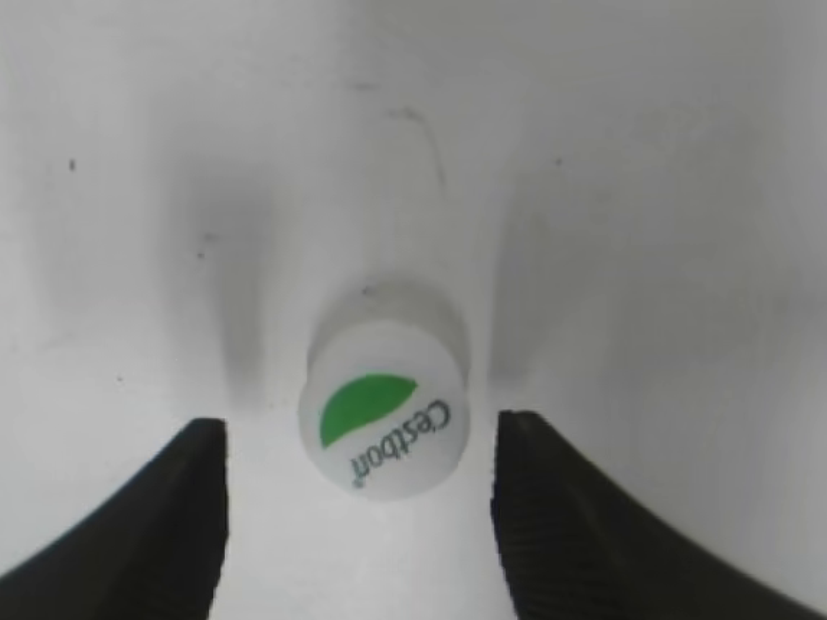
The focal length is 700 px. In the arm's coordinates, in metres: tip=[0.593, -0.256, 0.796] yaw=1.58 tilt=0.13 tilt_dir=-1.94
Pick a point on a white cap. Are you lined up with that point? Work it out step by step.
White cap: pixel (383, 410)
Going straight down, the gripper lands at: (363, 461)
Offset right in the picture: about 0.003 m
Offset up in the picture: about 0.011 m
Picture right, in the arm's axes = (cos(yaw), sin(yaw)) = (cos(1.58), sin(1.58)) = (-0.009, 1.000)
Picture up, in the arm's axes = (-sin(yaw), cos(yaw)) = (-1.000, -0.009)
Move = offset right * picture right + offset up * picture up = 0.003 * (-0.009, 1.000) + 0.011 * (-1.000, -0.009) = (-0.011, 0.003) m
New position = tip + move = (0.593, -0.256) + (-0.011, 0.003) = (0.582, -0.253) m
Distance to move = sqrt((-0.011)^2 + 0.003^2) = 0.011 m
Lined up (within 0.02 m)? 0.011 < 0.02, so yes
